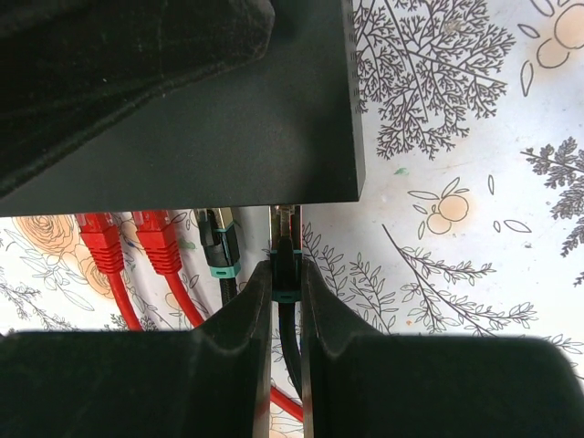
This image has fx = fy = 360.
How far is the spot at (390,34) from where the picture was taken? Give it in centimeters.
Roughly 10.9 cm from the viewpoint.
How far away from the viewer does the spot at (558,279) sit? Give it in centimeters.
Estimated at 12.6 cm.
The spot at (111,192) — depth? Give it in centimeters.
Close to 13.2 cm.
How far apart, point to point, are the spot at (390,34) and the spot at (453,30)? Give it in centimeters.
Somewhere around 1.8 cm.
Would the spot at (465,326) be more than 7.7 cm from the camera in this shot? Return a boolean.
True
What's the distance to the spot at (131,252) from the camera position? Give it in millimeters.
Roughly 174 mm.
